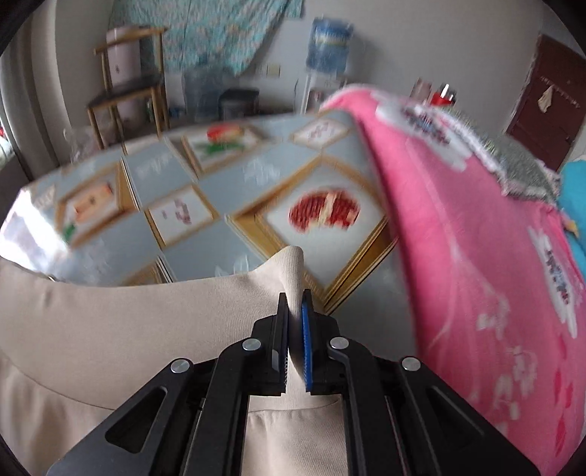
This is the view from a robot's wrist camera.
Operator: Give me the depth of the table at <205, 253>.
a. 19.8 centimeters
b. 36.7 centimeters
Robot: a
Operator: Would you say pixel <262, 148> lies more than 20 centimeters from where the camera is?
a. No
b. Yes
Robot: b
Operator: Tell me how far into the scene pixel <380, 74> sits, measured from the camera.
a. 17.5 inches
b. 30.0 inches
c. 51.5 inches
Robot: c
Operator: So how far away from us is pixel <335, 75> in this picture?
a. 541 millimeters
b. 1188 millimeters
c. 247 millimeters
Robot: b
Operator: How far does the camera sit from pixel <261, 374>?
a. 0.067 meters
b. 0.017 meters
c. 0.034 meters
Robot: a
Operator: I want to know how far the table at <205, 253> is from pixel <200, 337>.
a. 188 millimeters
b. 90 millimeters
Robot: b
